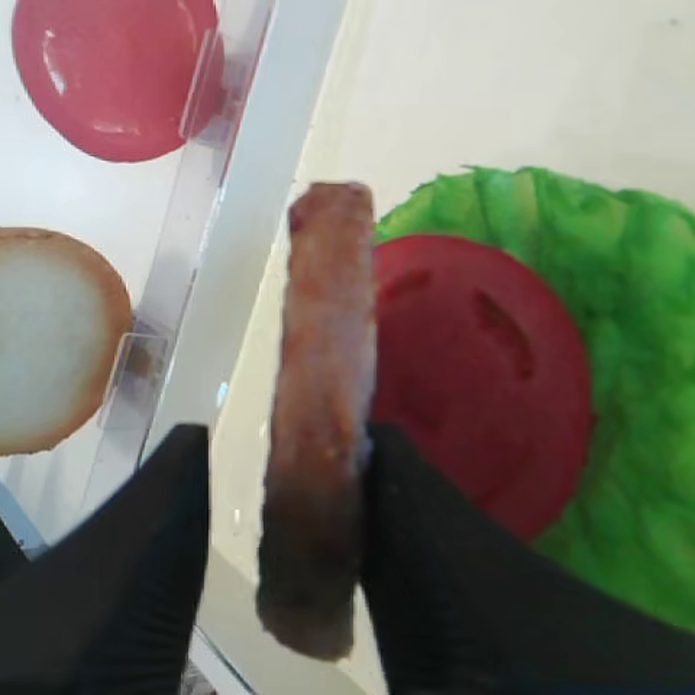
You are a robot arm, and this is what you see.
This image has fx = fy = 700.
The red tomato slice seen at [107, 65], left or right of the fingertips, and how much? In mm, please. Left 61mm.
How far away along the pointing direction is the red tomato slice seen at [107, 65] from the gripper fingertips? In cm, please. 16.5cm.
